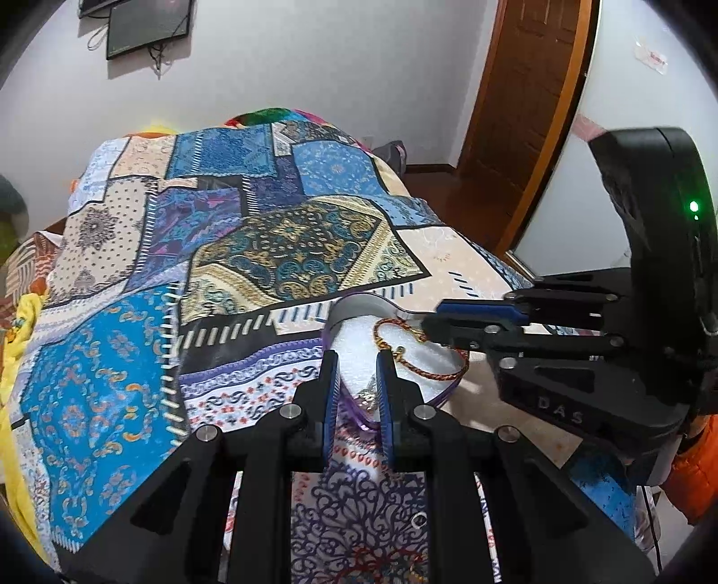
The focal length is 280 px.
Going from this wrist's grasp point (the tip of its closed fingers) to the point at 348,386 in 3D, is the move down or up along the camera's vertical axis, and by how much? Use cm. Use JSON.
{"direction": "down", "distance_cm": 2.2}

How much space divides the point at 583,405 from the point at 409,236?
27.7 centimetres

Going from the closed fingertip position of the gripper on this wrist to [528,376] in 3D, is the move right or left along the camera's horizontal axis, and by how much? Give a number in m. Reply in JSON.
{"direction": "right", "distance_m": 0.060}

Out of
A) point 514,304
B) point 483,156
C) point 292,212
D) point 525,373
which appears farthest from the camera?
point 483,156

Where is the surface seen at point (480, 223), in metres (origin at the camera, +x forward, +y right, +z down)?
(1.650, 0.787, -0.429)

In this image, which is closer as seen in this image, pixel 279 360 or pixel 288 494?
pixel 288 494

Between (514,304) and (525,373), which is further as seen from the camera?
(514,304)

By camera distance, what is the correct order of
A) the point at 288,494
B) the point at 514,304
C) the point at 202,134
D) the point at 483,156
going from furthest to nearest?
1. the point at 483,156
2. the point at 202,134
3. the point at 514,304
4. the point at 288,494

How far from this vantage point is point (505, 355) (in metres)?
0.103

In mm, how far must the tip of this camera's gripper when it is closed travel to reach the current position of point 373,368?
43

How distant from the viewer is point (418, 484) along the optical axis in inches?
5.22

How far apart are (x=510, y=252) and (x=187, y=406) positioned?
1377 millimetres

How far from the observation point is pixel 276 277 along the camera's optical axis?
0.775 ft

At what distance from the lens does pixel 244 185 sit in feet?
1.574

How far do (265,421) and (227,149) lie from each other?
667mm

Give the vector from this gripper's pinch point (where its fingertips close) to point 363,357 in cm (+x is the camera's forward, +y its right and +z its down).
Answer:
(4.5, 0.3, 0.9)

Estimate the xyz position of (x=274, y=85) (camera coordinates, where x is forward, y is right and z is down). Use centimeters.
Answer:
(105.2, -42.4, -101.6)

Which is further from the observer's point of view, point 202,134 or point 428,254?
point 202,134

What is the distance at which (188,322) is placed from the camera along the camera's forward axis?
0.611 ft

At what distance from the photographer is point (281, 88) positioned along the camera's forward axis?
3.546 feet

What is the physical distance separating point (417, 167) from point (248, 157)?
169.4cm

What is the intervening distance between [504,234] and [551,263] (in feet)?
0.906

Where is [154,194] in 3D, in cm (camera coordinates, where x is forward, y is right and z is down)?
(39.7, -39.3, -18.1)

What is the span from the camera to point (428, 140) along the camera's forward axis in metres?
1.821

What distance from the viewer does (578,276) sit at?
0.133 meters

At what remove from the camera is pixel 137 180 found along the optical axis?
380 millimetres

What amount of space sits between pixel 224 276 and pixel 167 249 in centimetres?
19.1
